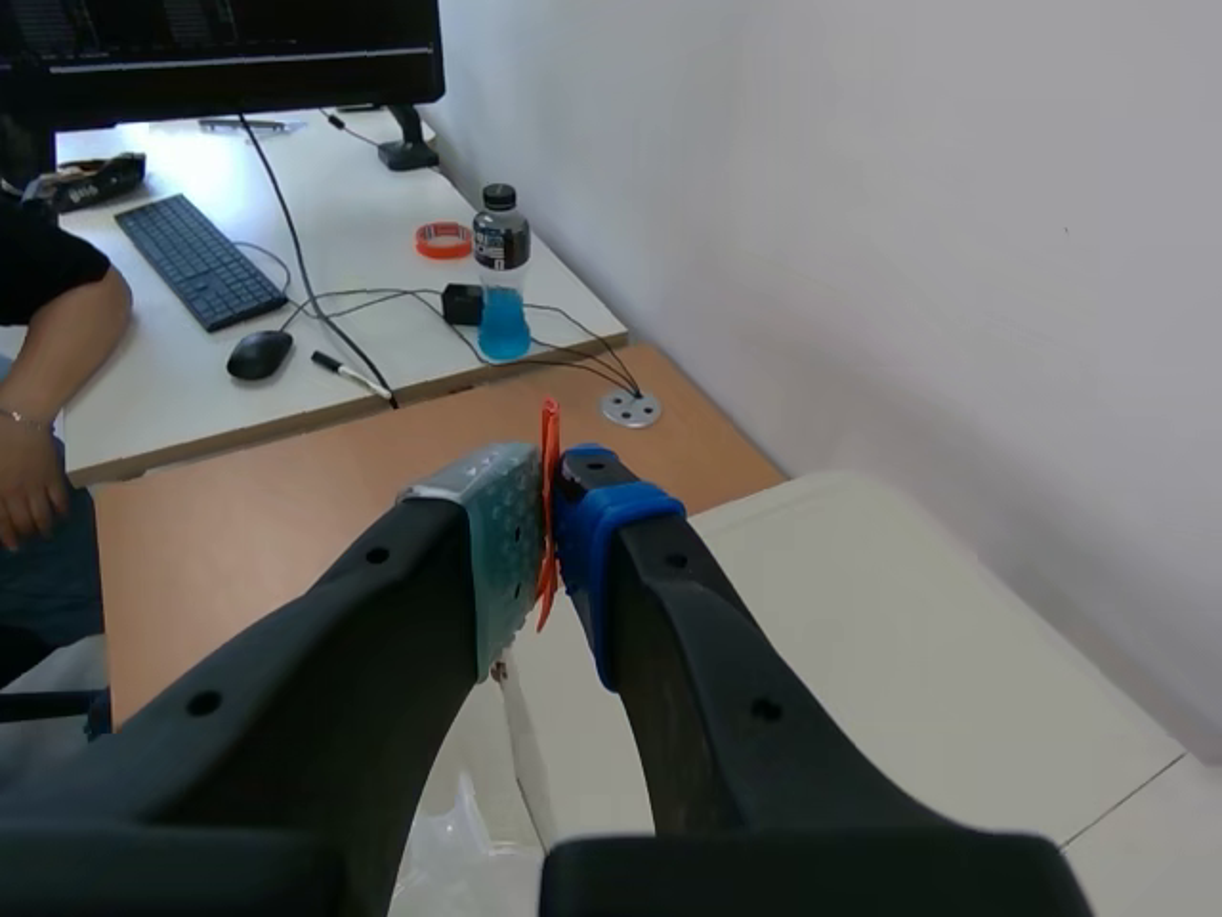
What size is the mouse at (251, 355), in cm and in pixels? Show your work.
True size ≈ 6.5 cm
Endpoints: (230, 355), (285, 355)
Size in the image = 285 - 230 = 55 px
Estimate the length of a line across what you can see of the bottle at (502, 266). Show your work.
True size ≈ 22.9 cm
Endpoints: (502, 184), (502, 360)
Size in the image = 360 - 184 = 176 px
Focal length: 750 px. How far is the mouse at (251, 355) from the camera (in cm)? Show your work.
Distance from the camera = focal length × true size / size in the image = 750 × 6.5 / 55 = 88.6 cm
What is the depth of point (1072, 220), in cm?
52.6
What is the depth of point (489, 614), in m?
0.112
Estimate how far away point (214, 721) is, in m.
0.061
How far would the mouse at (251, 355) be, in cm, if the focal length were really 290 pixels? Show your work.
Distance from the camera = focal length × true size / size in the image = 290 × 6.5 / 55 = 34.3 cm
